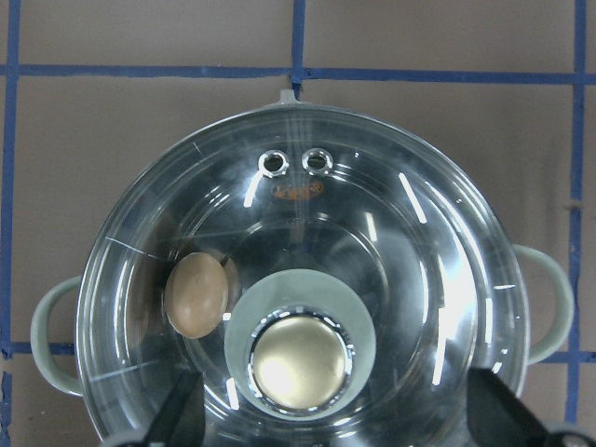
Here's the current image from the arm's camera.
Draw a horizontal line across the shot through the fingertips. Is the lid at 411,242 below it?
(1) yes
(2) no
2

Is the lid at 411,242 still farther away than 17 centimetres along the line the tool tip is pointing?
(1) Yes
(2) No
2

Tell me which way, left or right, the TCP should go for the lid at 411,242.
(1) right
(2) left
1

